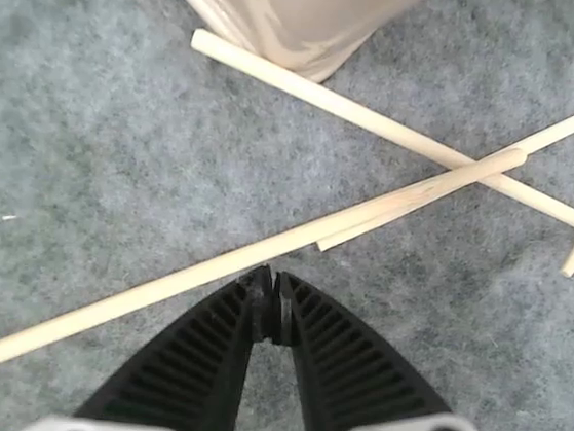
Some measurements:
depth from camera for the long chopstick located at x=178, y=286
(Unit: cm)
Roughly 13.5 centimetres from the viewpoint.
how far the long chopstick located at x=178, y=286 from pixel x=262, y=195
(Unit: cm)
3.6 centimetres or so.
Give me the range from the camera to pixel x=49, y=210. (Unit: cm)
It's about 12.8 centimetres away.
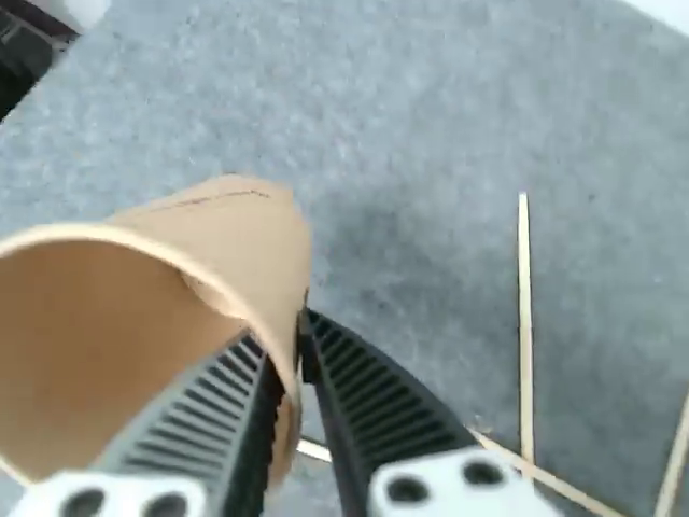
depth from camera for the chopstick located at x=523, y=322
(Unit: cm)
Roughly 27.2 centimetres from the viewpoint.
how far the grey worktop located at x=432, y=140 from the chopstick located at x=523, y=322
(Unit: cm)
12.0 centimetres or so.
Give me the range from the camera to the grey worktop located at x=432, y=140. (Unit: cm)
It's about 29.7 centimetres away.
